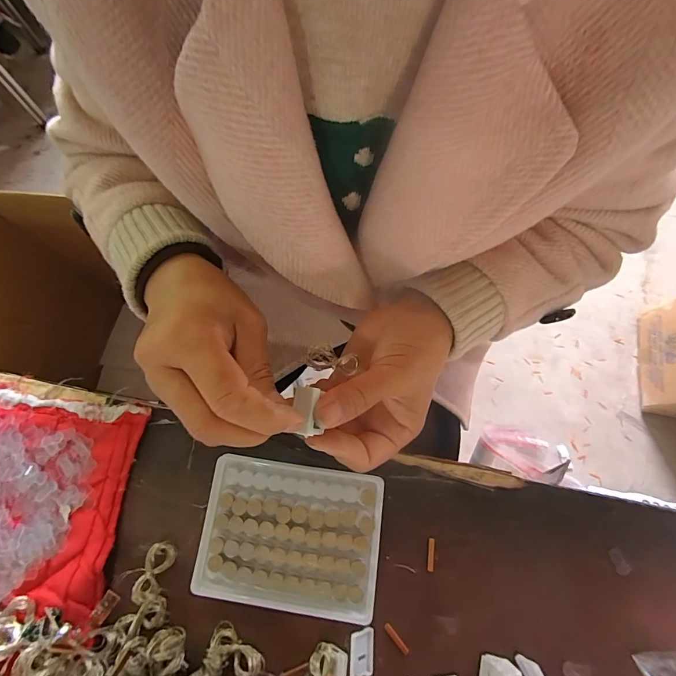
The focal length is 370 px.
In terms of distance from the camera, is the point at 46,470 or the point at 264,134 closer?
the point at 264,134

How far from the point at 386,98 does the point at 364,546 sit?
0.952 ft

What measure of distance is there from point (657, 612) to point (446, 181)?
0.334m

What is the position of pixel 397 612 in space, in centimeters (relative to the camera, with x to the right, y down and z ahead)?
(4.3, 20.0, 28.0)

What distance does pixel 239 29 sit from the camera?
0.151 meters

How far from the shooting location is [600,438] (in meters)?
0.983

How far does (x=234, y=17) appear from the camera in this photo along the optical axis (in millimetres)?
148

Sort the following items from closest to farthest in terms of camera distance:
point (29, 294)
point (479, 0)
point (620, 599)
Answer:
point (479, 0), point (620, 599), point (29, 294)

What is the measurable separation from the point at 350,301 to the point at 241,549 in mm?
197

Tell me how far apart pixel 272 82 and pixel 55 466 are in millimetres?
333

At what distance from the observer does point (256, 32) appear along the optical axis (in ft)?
0.500

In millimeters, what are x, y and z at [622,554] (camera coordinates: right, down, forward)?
(210, 159, 285)

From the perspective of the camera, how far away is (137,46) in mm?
177

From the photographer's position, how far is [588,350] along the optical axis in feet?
3.447

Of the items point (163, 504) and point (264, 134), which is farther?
point (163, 504)

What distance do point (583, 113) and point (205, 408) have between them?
23.4 cm

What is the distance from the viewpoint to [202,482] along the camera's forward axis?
0.304m

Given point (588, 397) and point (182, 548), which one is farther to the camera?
point (588, 397)

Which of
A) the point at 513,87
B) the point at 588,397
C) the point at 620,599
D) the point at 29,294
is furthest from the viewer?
the point at 588,397

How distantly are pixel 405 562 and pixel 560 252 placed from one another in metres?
0.262

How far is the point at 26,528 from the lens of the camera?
0.957 feet

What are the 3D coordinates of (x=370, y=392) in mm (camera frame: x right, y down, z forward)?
(19, 31, 218)

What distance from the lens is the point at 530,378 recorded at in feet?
3.434
